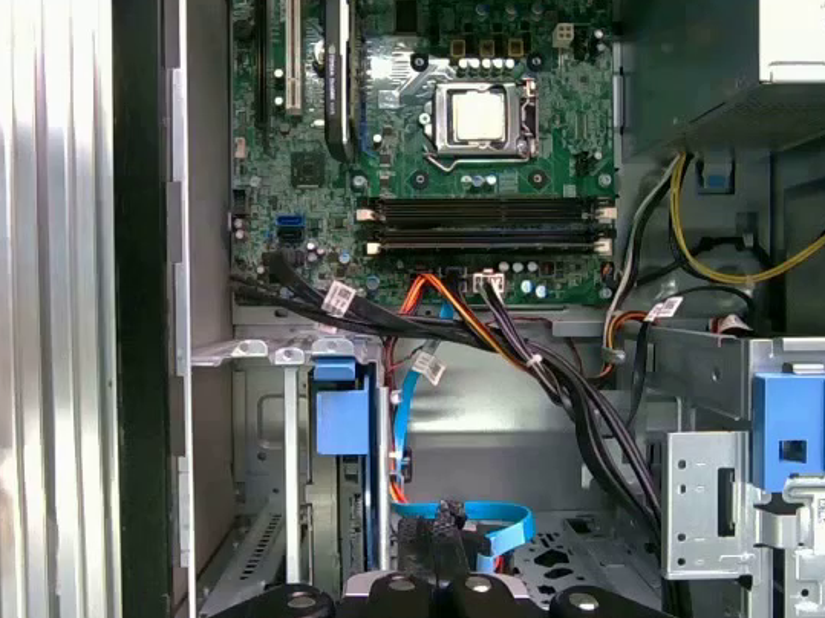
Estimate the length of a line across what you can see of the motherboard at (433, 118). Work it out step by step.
Physical size ≈ 24.1 cm
Opposite edges: (233, 118), (611, 118)
Apparent size = 611 − 233 = 378 px
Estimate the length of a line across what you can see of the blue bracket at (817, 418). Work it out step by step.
Physical size ≈ 3.8 cm
Opposite edges: (817, 375), (817, 473)
Apparent size = 473 − 375 = 98 px
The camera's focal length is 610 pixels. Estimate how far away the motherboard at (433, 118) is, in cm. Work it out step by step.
Distance from the camera = focal length × physical size ÷ apparent size = 610 × 24.1 ÷ 378 = 38.9 cm
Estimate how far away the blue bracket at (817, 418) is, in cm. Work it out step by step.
Distance from the camera = focal length × physical size ÷ apparent size = 610 × 3.8 ÷ 98 = 23.7 cm
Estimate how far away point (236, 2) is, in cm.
38.2
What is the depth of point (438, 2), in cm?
38.3
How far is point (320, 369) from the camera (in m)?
0.242
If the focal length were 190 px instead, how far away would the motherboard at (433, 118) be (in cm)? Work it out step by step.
Distance from the camera = focal length × physical size ÷ apparent size = 190 × 24.1 ÷ 378 = 12.1 cm
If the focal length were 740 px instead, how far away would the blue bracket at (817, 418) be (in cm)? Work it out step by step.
Distance from the camera = focal length × physical size ÷ apparent size = 740 × 3.8 ÷ 98 = 28.7 cm
